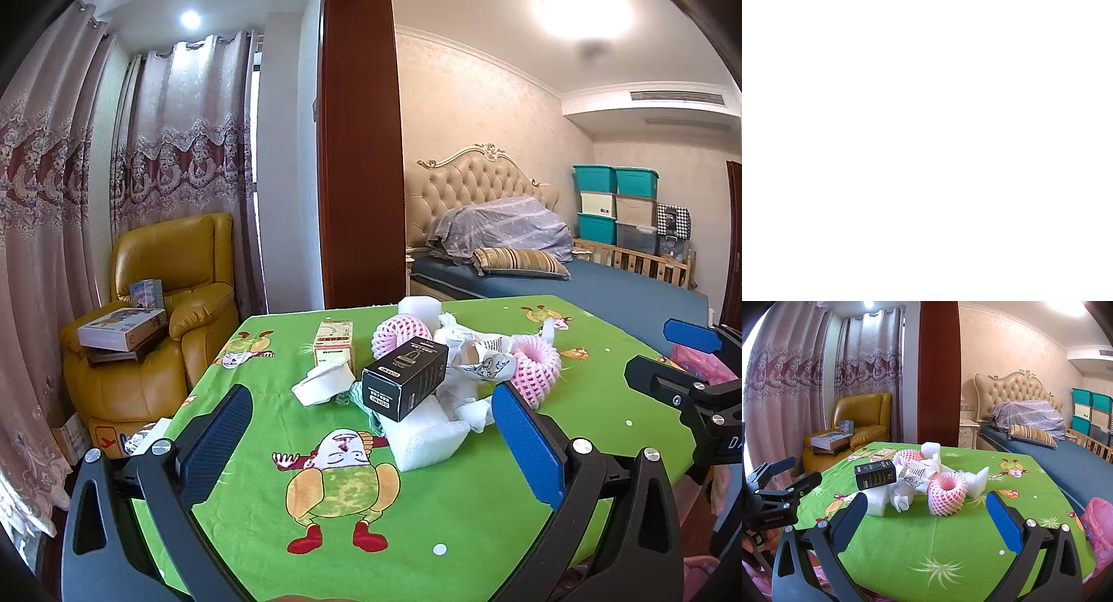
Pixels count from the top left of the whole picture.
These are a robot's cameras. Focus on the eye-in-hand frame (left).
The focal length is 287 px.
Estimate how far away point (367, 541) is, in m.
0.160
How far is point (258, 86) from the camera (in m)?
1.241
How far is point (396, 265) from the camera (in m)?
0.941
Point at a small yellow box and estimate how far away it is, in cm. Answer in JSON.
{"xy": [333, 345], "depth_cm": 36.3}
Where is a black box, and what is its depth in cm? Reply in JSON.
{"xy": [405, 378], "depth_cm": 21.8}
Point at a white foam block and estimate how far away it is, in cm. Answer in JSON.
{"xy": [425, 440], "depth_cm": 20.7}
